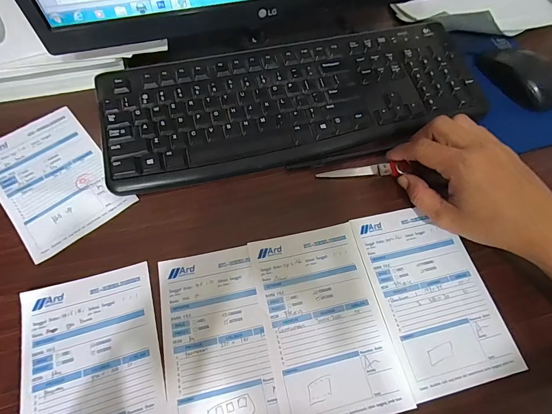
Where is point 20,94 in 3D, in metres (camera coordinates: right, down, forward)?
(-0.297, -0.131, 0.374)

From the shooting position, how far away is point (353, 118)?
36.0cm

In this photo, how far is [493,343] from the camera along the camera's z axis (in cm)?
28.0

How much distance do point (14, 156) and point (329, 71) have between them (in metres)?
0.362

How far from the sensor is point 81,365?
26.2 centimetres

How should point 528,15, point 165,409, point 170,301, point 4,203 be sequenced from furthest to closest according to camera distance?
point 528,15 > point 4,203 > point 170,301 > point 165,409

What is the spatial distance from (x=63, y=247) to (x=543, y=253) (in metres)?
0.416

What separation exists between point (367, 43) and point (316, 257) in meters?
0.277

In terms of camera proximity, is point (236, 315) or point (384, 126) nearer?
point (236, 315)

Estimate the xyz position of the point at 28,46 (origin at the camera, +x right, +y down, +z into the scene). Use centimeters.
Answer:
(-25.9, -16.8, 33.7)

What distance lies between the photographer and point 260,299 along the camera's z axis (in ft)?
0.945

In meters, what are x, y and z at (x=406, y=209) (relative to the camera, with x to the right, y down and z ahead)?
(0.136, 0.002, 0.336)

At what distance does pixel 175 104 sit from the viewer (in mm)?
351

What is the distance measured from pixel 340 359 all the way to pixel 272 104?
265 millimetres

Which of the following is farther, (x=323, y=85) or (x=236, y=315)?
(x=323, y=85)

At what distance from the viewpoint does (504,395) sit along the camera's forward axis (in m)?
0.343

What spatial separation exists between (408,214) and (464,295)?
90 millimetres

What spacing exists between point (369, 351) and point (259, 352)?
0.093 m

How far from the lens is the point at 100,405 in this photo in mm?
249

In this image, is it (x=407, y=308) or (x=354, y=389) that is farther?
(x=407, y=308)

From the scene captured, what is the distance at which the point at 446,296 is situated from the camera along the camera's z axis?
0.298m

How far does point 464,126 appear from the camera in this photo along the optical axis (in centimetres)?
29.2

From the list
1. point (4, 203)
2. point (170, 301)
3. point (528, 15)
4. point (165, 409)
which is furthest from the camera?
point (528, 15)
